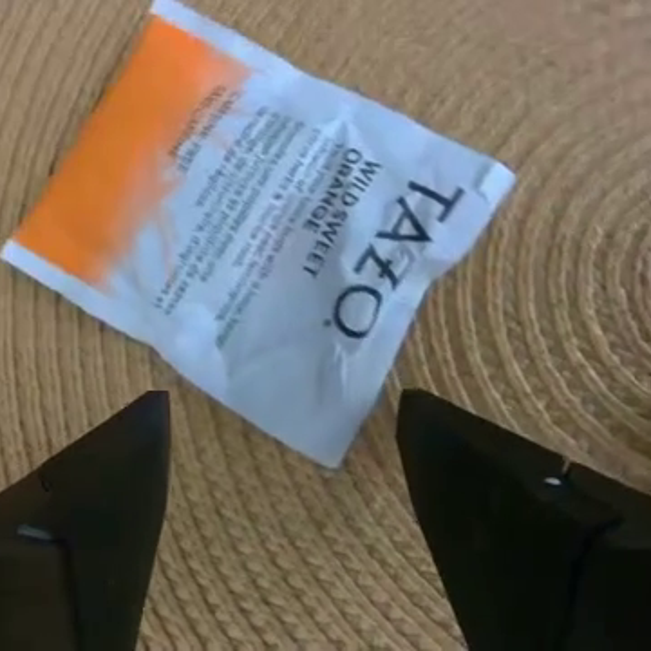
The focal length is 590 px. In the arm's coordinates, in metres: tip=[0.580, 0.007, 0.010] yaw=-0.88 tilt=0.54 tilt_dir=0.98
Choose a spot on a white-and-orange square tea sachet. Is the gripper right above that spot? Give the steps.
White-and-orange square tea sachet: at (263, 228)
Going straight down, the gripper lands at: (297, 421)
Error right in the picture ≈ -0.006 m
Error up in the picture ≈ 0.037 m
Picture right, in the arm's axes = (cos(yaw), sin(yaw)) = (cos(-0.88), sin(-0.88)) = (0.637, -0.771)
Picture up, in the arm's axes = (-sin(yaw), cos(yaw)) = (0.771, 0.637)
Move = error right × picture right + error up × picture up = -0.006 × (0.637, -0.771) + 0.037 × (0.771, 0.637) = (0.025, 0.028) m
Target = tip + move = (0.580, 0.007) + (0.025, 0.028) = (0.605, 0.035) m
Distance to move = √(0.025² + 0.028²) = 0.038 m
Lined up (within 0.02 m)? 0.038 ≥ 0.02, so no
